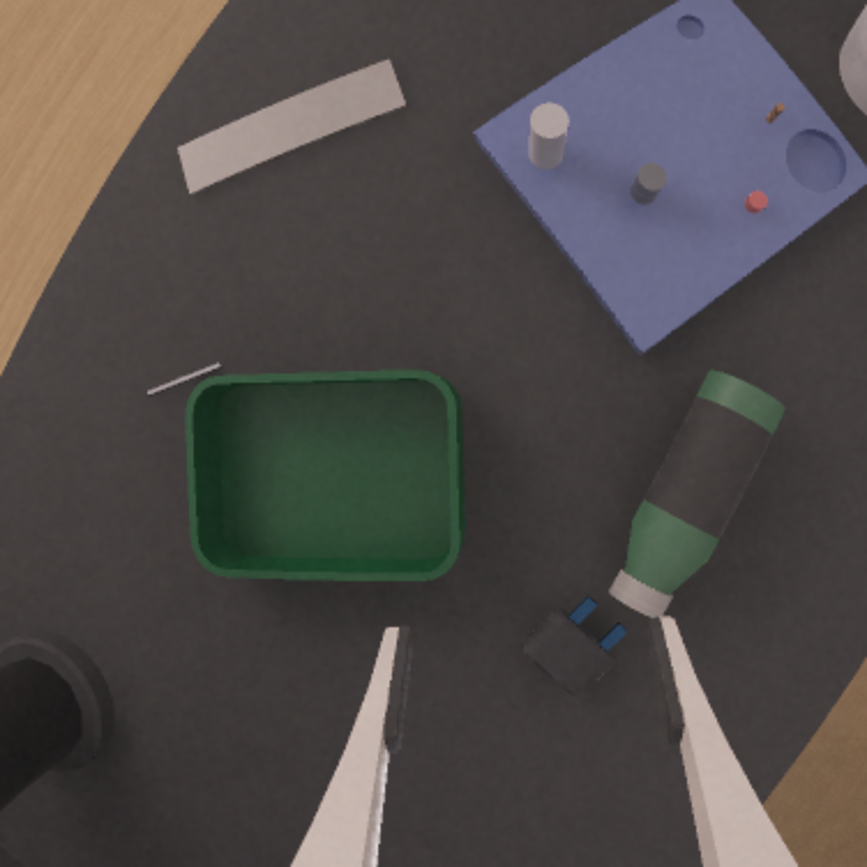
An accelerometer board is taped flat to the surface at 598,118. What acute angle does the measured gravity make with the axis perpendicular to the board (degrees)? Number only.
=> 0
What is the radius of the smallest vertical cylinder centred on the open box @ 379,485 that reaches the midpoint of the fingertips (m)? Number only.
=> 0.100
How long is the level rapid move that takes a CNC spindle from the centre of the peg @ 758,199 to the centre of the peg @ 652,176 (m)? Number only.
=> 0.060
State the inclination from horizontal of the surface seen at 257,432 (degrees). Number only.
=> 0
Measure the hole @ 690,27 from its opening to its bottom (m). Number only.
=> 0.006
